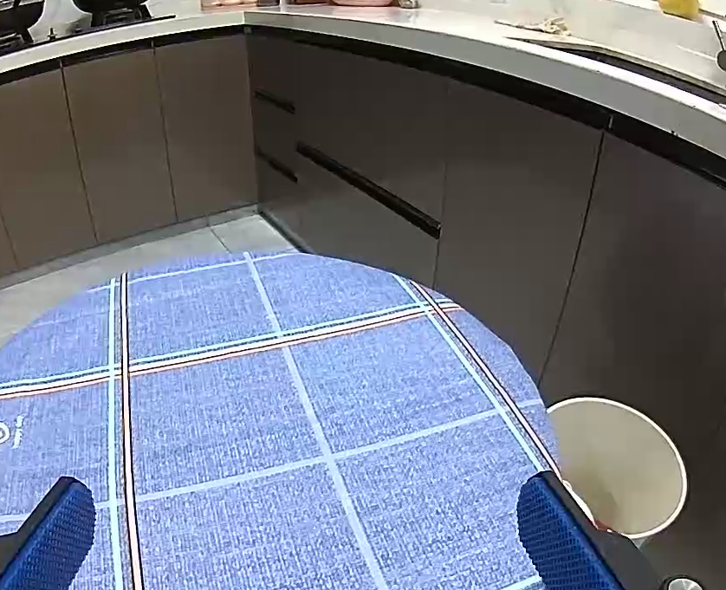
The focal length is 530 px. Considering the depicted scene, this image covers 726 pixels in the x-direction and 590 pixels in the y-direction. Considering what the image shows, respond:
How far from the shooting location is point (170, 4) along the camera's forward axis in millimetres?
1896

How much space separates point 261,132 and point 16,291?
1041 mm

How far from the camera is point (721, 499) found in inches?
25.01

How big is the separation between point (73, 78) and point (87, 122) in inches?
6.40

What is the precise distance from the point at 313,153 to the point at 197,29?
614mm

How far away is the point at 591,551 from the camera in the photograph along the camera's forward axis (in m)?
0.082

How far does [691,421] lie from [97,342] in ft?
2.636

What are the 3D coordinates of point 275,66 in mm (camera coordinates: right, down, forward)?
(-256, -716, 1535)

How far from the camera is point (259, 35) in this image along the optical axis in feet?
5.166

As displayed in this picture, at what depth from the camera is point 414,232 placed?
3.939 feet

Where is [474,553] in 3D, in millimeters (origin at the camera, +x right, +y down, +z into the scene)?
(79, 173, 325)

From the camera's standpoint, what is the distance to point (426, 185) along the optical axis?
110.6 centimetres

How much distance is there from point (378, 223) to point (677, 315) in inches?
31.34

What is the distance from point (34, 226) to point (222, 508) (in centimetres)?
163.0

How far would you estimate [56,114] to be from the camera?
4.701ft

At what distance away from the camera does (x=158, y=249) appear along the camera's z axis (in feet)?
5.910

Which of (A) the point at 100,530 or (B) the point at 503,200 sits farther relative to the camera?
(B) the point at 503,200

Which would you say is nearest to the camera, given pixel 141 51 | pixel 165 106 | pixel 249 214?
pixel 141 51

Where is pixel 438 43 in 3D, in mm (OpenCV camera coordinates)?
(150, -472, 916)

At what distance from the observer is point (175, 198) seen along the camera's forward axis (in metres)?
1.824

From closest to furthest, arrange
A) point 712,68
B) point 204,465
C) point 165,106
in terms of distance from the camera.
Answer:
point 204,465 → point 712,68 → point 165,106

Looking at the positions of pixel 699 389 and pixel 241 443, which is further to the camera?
pixel 699 389

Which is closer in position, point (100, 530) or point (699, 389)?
point (100, 530)
